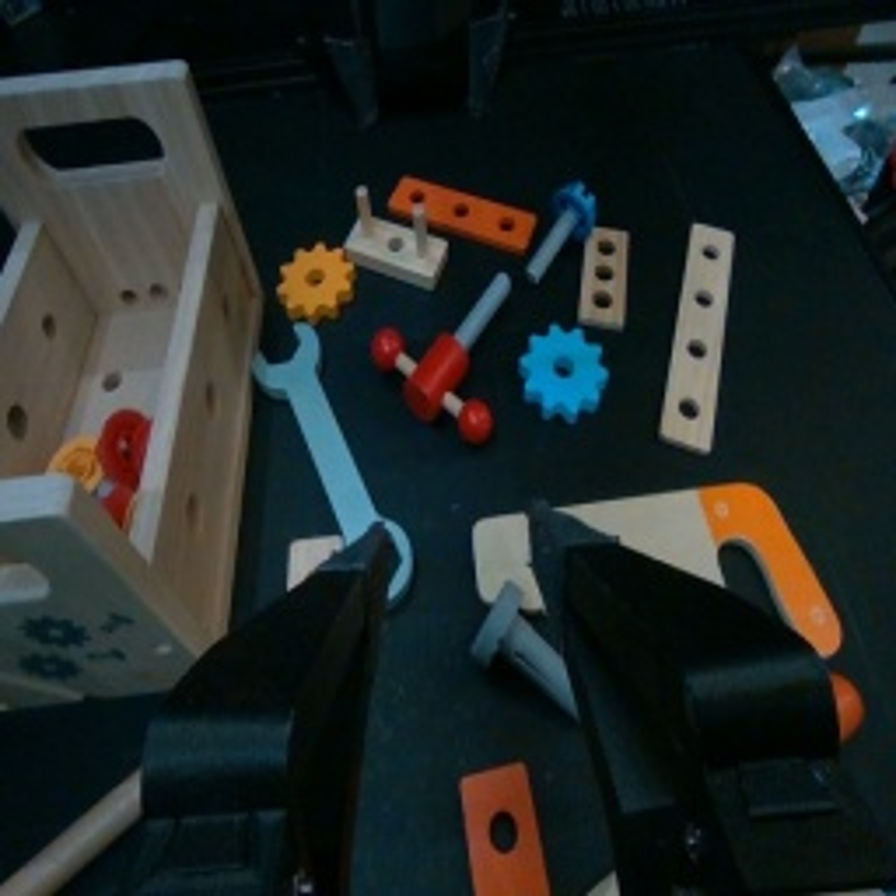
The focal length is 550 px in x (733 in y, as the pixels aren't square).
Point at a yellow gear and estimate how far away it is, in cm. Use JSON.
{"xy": [316, 274], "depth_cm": 39.2}
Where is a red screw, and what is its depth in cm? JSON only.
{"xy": [449, 372], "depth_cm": 32.8}
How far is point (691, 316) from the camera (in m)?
0.37
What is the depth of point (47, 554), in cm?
18.4
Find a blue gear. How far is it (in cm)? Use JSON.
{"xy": [561, 365], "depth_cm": 35.2}
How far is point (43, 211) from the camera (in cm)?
32.1
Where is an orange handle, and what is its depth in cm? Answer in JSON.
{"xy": [778, 544], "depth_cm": 29.2}
